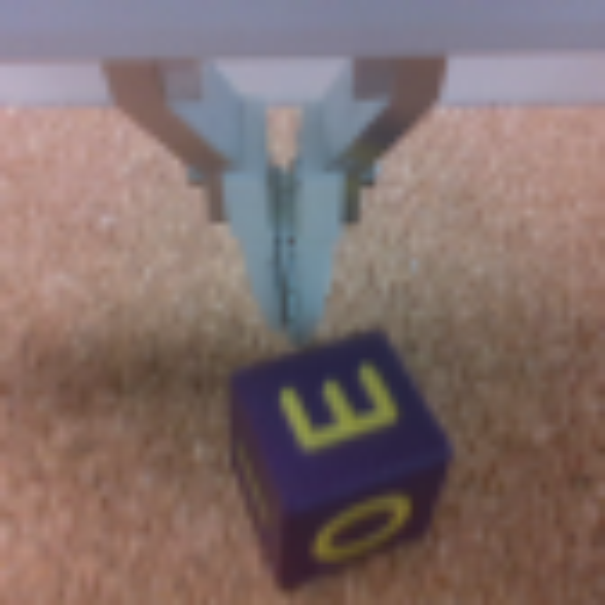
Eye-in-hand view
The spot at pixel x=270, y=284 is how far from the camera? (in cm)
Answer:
18
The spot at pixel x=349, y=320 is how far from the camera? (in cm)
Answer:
21
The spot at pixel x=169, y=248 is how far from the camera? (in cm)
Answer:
23
